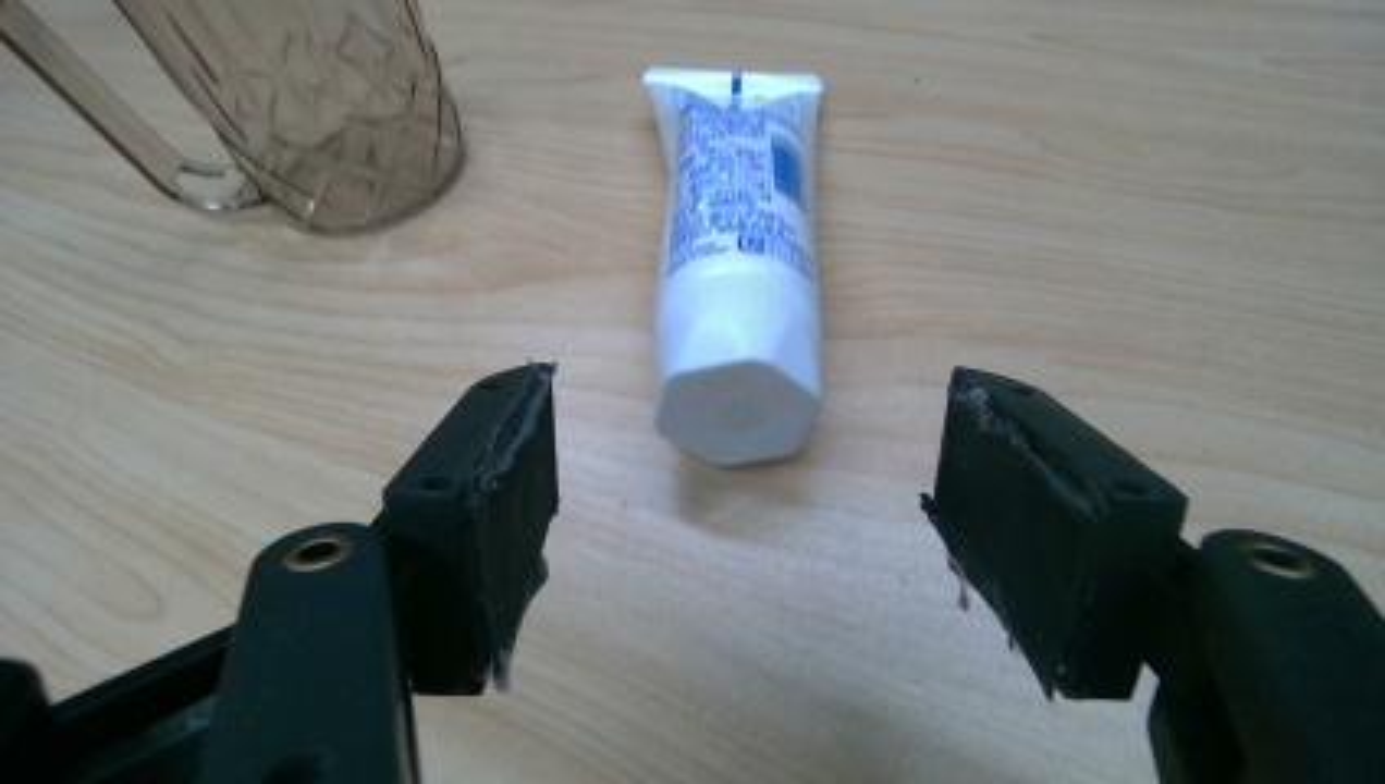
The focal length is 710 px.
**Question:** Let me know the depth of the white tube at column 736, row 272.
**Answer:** It's about 15.3 cm away.

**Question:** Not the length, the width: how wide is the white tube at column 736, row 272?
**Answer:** Probably around 3.5 cm.

